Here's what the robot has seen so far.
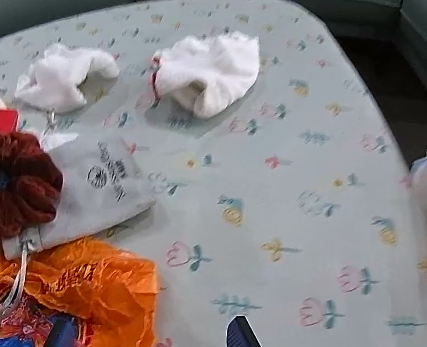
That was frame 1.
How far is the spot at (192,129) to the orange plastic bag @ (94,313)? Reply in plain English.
About 5.7 inches, straight-line.
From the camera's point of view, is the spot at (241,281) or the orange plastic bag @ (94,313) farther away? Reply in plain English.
The spot at (241,281) lies farther out.
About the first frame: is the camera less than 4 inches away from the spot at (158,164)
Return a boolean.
False
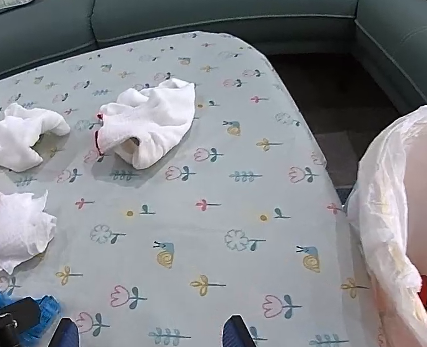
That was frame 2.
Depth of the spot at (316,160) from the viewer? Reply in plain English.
Depth: 10.9 inches.
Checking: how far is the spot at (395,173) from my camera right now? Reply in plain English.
About 8.7 inches.
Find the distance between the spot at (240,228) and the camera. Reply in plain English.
About 9.2 inches from the camera.
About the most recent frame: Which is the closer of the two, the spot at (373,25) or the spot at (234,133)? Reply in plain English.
The spot at (234,133) is closer to the camera.
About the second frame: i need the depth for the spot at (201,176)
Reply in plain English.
Looks like 10.6 inches.
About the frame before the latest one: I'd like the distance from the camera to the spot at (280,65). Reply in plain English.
The camera is 11.6 inches from the spot at (280,65).
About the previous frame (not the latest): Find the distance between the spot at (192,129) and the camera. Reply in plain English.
9.7 inches.
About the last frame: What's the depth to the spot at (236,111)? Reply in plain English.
Estimated at 12.6 inches.
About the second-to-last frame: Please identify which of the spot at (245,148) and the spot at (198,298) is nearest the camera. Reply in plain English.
It's the spot at (198,298).
